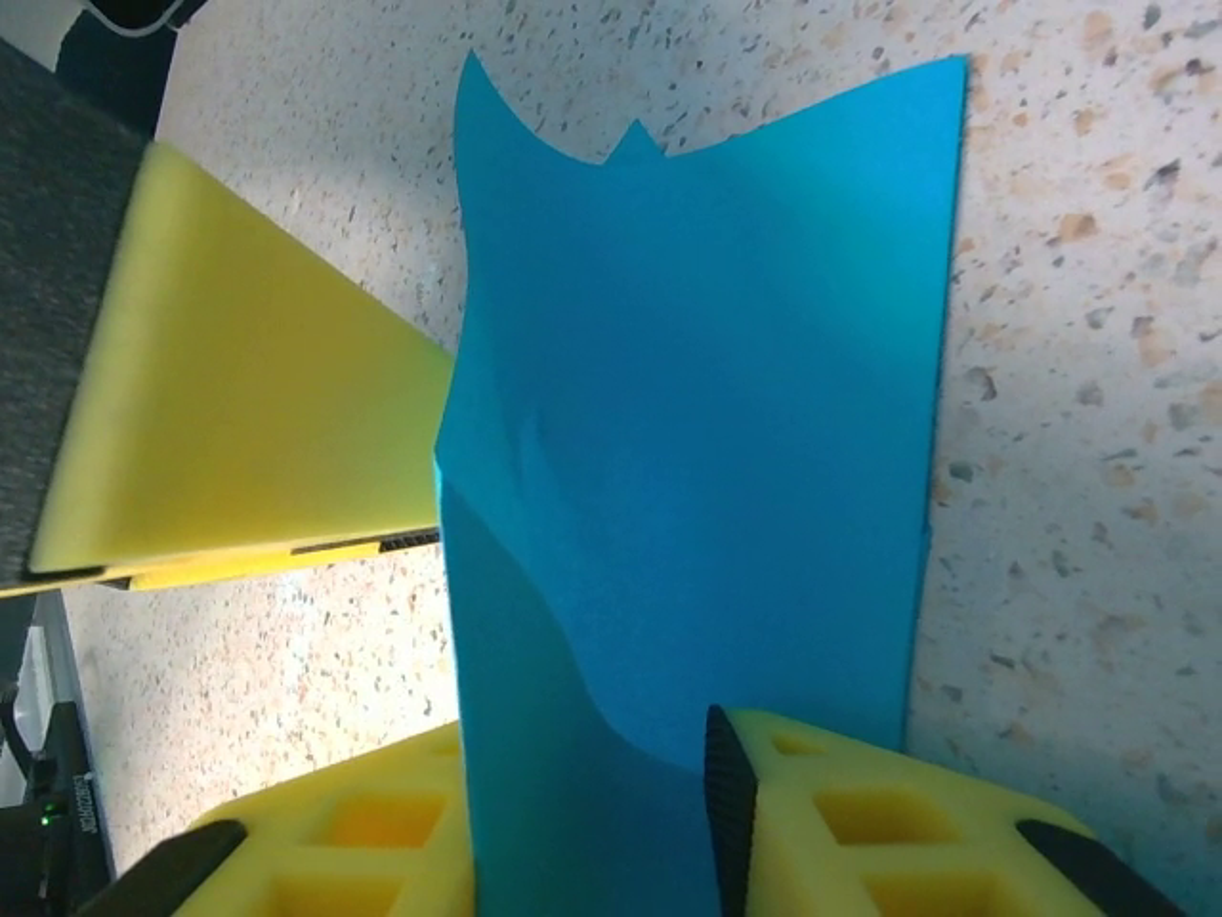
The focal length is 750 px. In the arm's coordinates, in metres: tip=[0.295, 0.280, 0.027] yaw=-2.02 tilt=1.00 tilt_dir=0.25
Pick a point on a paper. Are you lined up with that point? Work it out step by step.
Paper: at (726, 363)
Spot straight below the gripper: (712, 732)
Gap right in the picture ≈ 0.007 m
Gap up in the picture ≈ 0.052 m
Picture right, in the arm's axes = (cos(yaw), sin(yaw)) = (cos(-2.02), sin(-2.02)) = (-0.434, -0.901)
Picture up, in the arm's axes = (-sin(yaw), cos(yaw)) = (0.901, -0.434)
Move = gap right × picture right + gap up × picture up = 0.007 × (-0.434, -0.901) + 0.052 × (0.901, -0.434) = (0.044, -0.029) m
Target = tip + move = (0.295, 0.280) + (0.044, -0.029) = (0.339, 0.251) m
Distance to move = √(0.044² + (-0.029)²) = 0.053 m
Lined up (within 0.02 m)? 0.053 ≥ 0.02, so no
